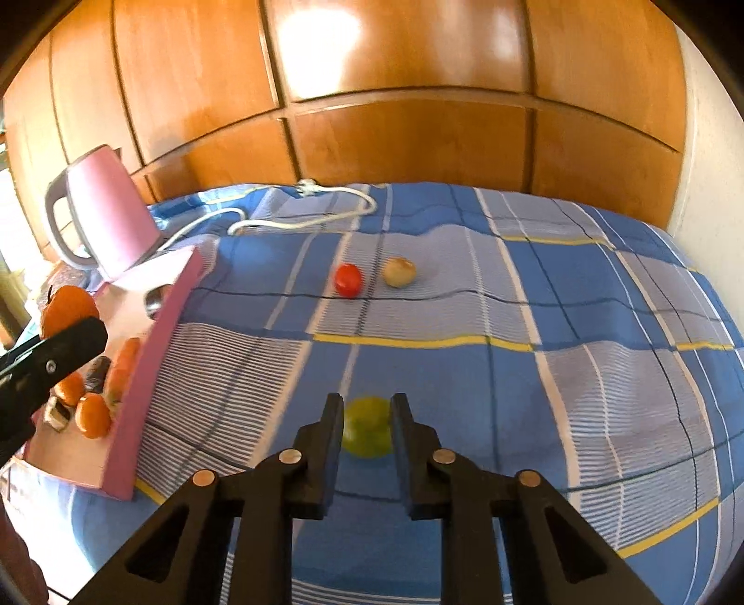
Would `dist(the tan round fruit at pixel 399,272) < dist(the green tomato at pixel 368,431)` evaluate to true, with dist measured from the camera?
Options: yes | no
no
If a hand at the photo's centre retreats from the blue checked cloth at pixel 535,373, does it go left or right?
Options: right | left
left
